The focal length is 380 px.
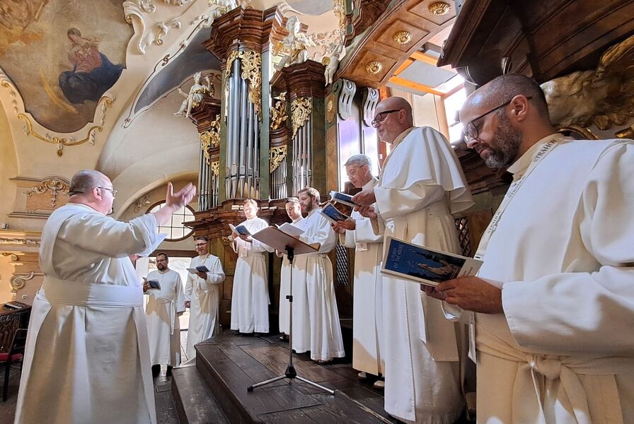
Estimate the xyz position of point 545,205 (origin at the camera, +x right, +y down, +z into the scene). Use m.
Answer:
(0.65, -0.02, 1.06)

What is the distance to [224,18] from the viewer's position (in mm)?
7270

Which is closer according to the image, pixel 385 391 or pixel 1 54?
pixel 385 391

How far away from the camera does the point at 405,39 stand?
5.04 meters

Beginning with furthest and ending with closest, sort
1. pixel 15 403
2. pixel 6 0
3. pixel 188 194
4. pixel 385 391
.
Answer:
pixel 6 0 → pixel 15 403 → pixel 188 194 → pixel 385 391

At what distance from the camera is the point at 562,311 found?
897 millimetres

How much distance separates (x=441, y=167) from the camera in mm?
1989

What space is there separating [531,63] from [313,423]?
2054 millimetres

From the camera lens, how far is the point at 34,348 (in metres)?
2.28

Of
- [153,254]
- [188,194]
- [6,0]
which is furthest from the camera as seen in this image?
[153,254]

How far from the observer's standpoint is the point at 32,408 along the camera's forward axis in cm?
219

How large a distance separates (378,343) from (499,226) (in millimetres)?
1868

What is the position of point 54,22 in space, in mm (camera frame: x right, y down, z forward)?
(-5563, -4016, 8000)

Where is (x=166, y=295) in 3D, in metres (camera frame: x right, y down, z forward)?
(-2.50, 1.40, 6.28)

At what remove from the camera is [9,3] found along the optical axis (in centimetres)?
742

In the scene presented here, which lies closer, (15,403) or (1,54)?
(15,403)

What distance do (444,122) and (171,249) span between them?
10007 millimetres

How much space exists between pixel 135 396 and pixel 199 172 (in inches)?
250

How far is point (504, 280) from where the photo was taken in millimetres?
1093

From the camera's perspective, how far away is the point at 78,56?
8430 mm

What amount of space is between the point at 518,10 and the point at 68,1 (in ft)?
31.1

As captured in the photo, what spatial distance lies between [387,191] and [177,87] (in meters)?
9.70
